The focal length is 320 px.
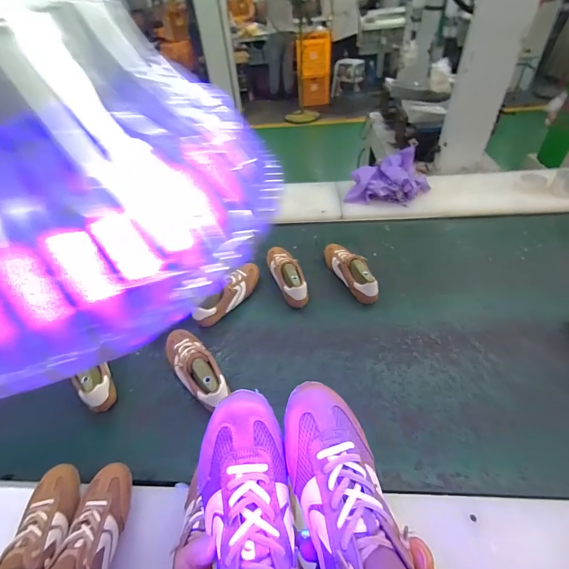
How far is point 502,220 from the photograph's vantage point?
1.152 metres

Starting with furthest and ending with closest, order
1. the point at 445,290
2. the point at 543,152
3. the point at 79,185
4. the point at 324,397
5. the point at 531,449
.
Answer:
the point at 543,152 > the point at 445,290 > the point at 531,449 > the point at 324,397 > the point at 79,185

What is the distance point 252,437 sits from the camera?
30.3 centimetres

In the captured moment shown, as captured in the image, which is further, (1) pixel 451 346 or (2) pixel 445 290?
(2) pixel 445 290

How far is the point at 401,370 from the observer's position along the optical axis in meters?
0.767

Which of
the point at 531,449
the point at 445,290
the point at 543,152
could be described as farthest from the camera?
the point at 543,152

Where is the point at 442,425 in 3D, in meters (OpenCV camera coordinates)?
(0.326, 0.292, 0.661)

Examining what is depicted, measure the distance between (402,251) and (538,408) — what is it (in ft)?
2.038

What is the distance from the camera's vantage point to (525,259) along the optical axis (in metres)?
1.009

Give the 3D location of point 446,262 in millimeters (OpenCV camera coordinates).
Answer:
(550, -73, 1090)

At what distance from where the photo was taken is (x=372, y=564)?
9.55 inches

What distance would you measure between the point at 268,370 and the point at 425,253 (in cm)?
71.7

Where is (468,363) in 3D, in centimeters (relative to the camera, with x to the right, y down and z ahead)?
(43.8, 19.0, 76.4)

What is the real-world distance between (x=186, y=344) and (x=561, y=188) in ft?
4.533

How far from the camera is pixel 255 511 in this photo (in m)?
0.281

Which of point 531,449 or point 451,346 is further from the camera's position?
point 451,346

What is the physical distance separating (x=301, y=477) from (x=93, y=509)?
0.429 metres

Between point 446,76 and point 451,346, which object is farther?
point 446,76

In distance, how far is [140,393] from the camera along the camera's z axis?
77.4 cm

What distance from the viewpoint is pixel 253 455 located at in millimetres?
299

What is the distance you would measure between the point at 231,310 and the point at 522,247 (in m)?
0.949

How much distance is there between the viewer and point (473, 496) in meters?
0.572

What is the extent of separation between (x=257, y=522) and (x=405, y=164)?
4.095 feet
